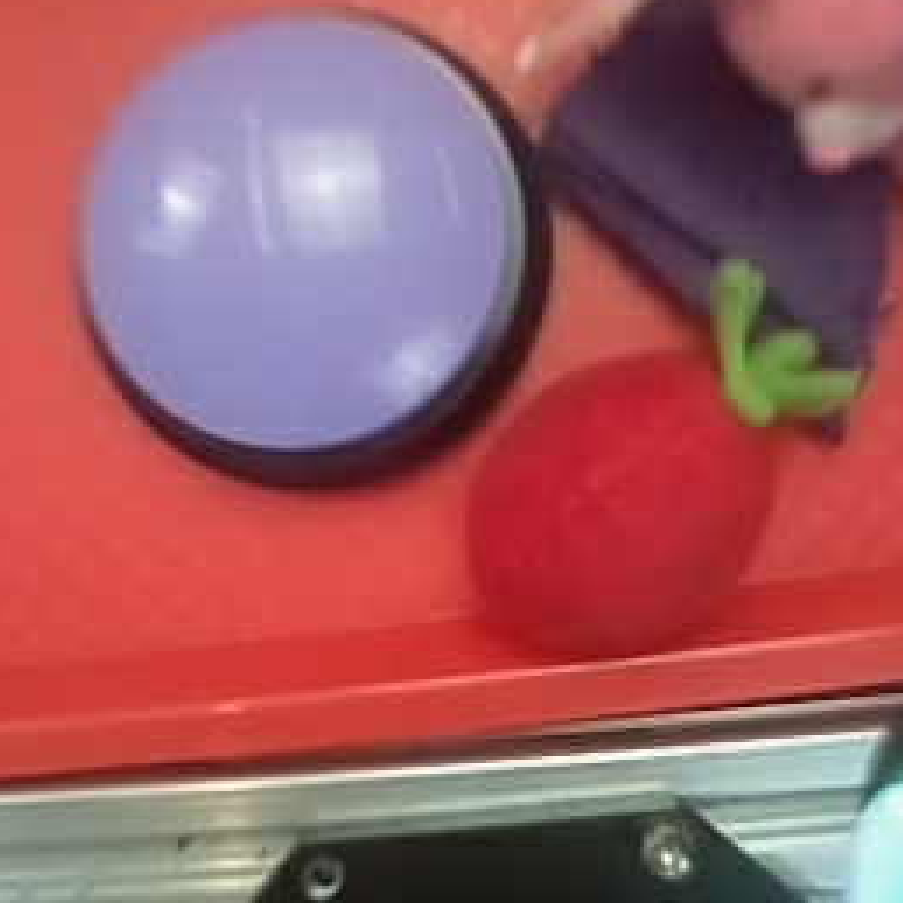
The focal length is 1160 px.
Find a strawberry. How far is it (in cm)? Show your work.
Position in the image: (621, 498)
Endpoints: (501, 621), (808, 334)
Span in pixels = √((808 − 501)² + (621 − 334)²) = 420 px
Real span ≈ 6.7 cm
Distance from the camera = focal length × real span ÷ span in pixels = 1160 × 6.7 ÷ 420 = 18.5 cm
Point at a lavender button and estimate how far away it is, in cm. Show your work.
Position in the image: (313, 211)
Endpoints: (315, 15), (315, 481)
Span in pixels = 481 − 15 = 466 px
Real span ≈ 7.7 cm
Distance from the camera = focal length × real span ÷ span in pixels = 1160 × 7.7 ÷ 466 = 19.2 cm
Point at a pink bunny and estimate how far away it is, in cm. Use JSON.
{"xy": [901, 26], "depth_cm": 16.9}
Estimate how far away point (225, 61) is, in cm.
18.7
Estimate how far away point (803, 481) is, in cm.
21.1
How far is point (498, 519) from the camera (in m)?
0.186
